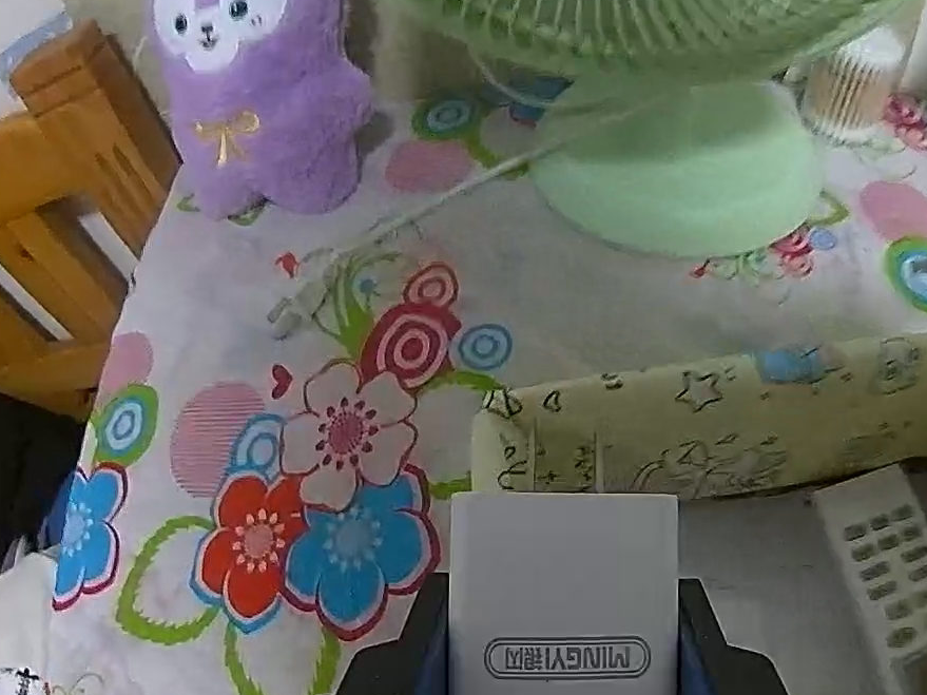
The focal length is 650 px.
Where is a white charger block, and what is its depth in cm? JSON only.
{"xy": [563, 618], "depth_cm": 10.1}
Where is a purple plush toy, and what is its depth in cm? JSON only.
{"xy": [255, 38], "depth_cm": 26.7}
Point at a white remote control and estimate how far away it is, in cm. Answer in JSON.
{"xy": [893, 597], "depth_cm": 21.1}
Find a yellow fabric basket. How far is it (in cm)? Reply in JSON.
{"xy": [761, 418], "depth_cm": 19.4}
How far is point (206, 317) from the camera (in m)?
0.332
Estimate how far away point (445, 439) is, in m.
0.286
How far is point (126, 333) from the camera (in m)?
0.333
